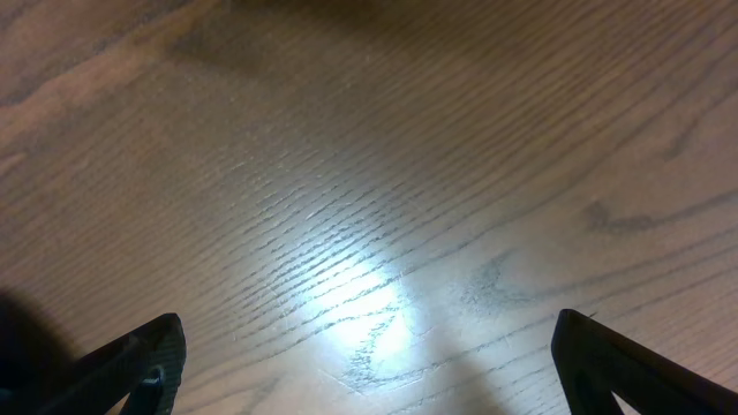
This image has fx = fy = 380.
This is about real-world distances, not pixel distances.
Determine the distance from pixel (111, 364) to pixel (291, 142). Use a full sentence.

Measured point to point, pixel (111, 364) and pixel (291, 142) are 135 mm apart.

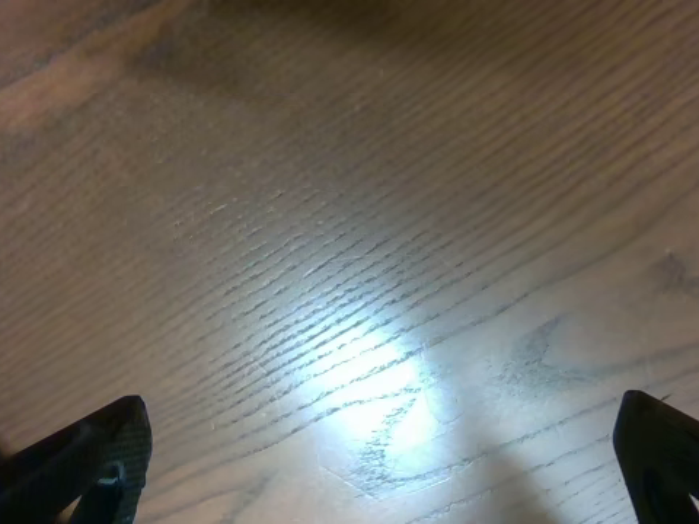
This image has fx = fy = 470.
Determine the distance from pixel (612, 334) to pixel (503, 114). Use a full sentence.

Measured point to point, pixel (612, 334) and pixel (503, 114) are 113 mm apart.

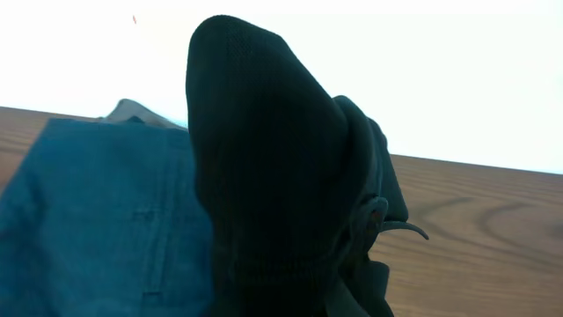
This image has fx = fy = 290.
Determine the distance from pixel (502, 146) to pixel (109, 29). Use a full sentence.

Measured point to point, pixel (502, 146) and pixel (109, 29) are 524 mm apart.

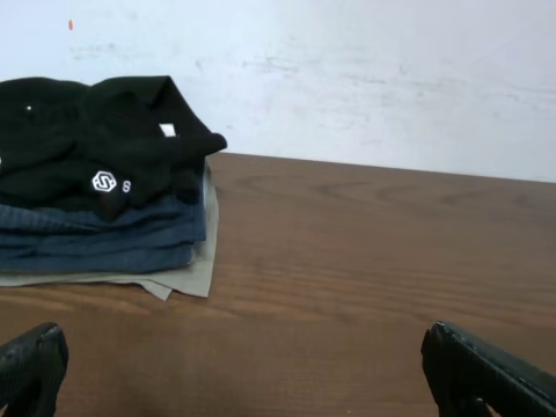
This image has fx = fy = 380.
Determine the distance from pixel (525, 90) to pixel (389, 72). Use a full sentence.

Measured point to point, pixel (525, 90) and pixel (389, 72) are 225 mm apart.

